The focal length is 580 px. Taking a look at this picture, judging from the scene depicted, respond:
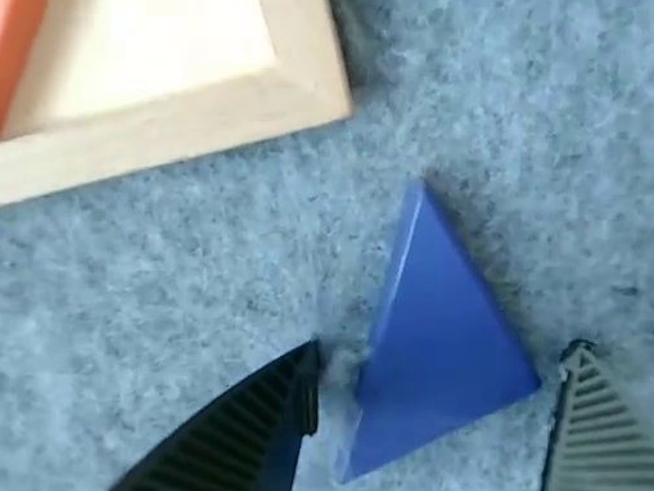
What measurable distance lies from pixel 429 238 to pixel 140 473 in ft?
0.195

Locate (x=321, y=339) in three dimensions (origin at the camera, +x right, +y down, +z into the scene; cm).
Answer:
(-0.1, 1.9, 11.6)

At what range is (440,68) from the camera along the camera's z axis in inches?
3.82

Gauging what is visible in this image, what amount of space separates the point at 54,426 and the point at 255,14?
0.313ft

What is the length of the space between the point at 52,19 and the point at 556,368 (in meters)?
0.110

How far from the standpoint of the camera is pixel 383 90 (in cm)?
9.9

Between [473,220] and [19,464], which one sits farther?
[19,464]

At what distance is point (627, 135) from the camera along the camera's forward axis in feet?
0.327

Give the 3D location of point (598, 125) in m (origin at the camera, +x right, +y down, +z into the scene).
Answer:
(0.047, -0.021, 0.099)

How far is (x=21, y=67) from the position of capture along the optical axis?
0.098 m

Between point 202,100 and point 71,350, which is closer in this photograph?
point 202,100

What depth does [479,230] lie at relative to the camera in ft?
0.350

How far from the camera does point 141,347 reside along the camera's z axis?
119mm

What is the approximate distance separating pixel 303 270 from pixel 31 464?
79 mm

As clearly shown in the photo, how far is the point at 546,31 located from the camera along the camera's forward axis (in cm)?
9.4

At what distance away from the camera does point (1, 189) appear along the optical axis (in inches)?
3.91

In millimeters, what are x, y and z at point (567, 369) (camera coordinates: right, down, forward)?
(45, 23, 106)

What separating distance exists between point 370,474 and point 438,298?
0.049 metres

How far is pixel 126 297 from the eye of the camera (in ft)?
0.379

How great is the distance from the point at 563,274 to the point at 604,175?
0.020m

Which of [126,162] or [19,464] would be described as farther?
[19,464]
